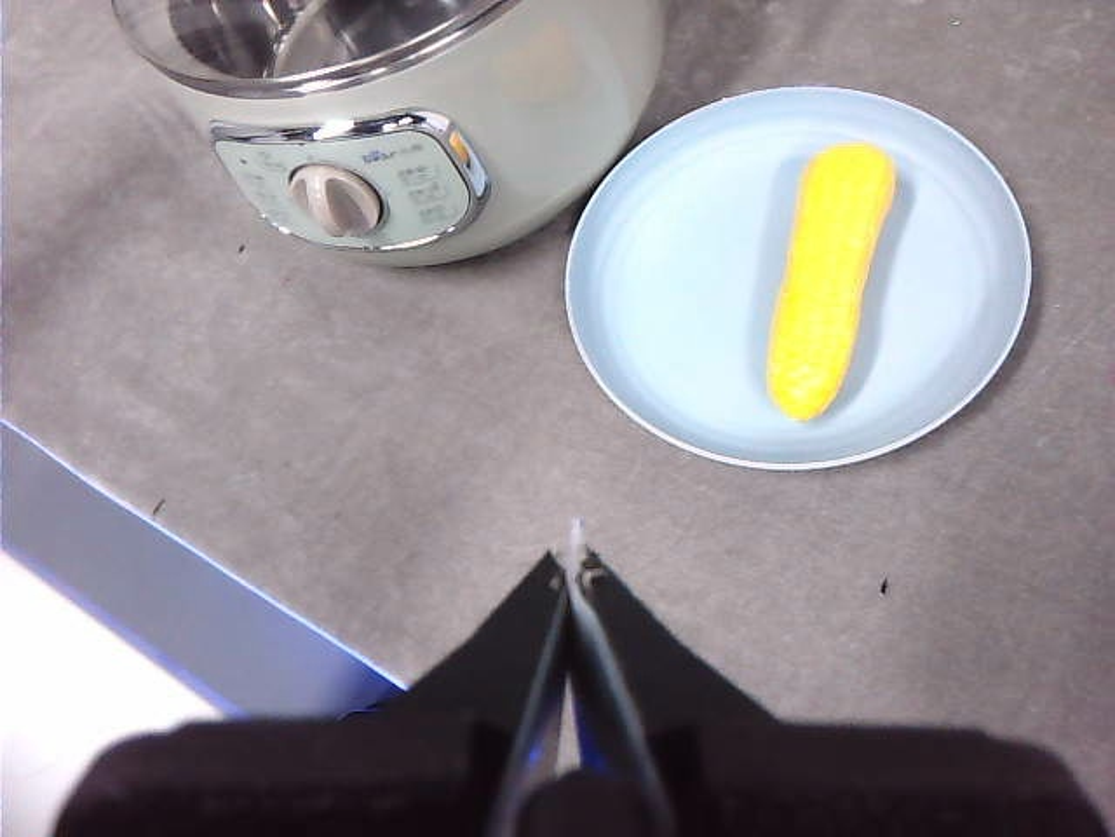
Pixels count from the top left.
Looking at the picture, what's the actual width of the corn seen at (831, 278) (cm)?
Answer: 3.4 cm
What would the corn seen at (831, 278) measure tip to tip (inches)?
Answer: 5.1 in
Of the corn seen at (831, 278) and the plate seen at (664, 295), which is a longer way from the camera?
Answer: the plate
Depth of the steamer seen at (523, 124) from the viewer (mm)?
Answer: 342 mm
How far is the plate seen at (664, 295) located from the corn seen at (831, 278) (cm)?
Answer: 8.2 cm
